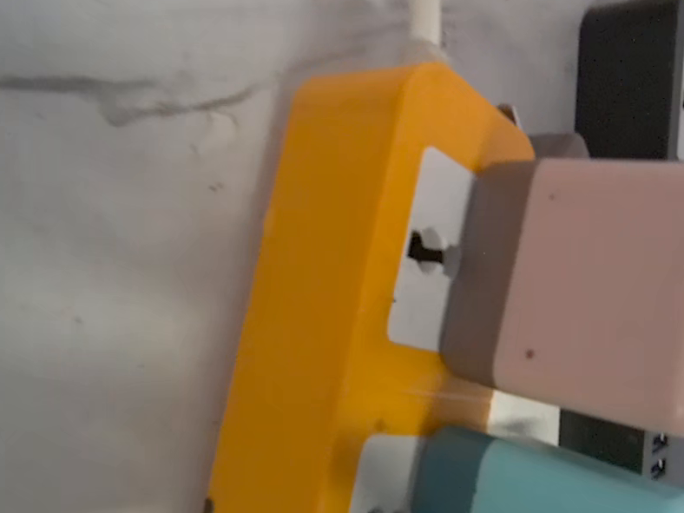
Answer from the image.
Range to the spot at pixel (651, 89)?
The spot at pixel (651, 89) sits about 7.0 in away.
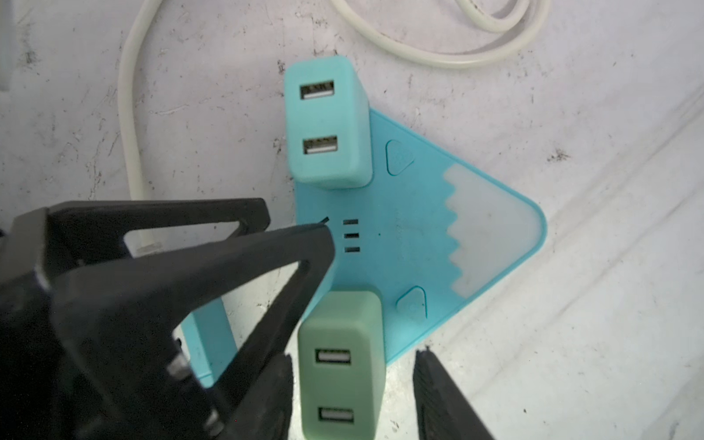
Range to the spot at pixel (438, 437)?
The spot at pixel (438, 437) sits about 3.0 in away.
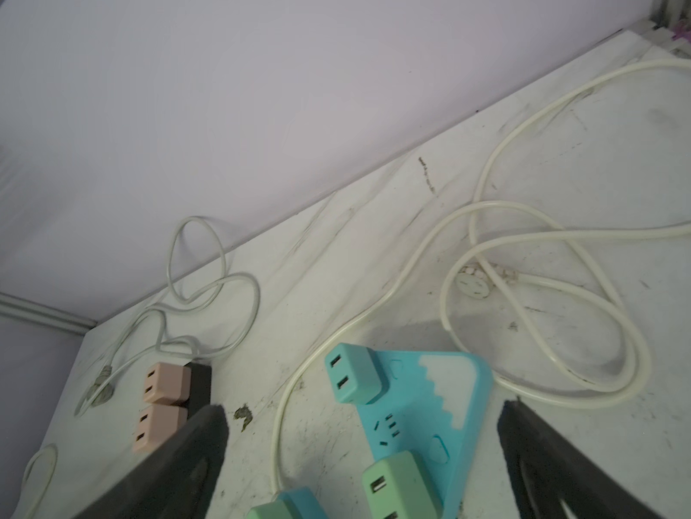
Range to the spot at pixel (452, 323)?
The spot at pixel (452, 323) sits about 11.4 in away.
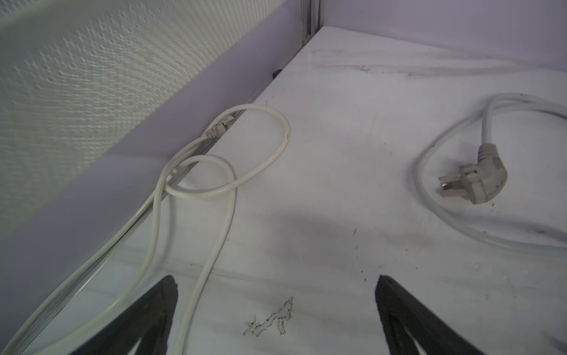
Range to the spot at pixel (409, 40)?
The spot at pixel (409, 40) sits about 13.5 in away.
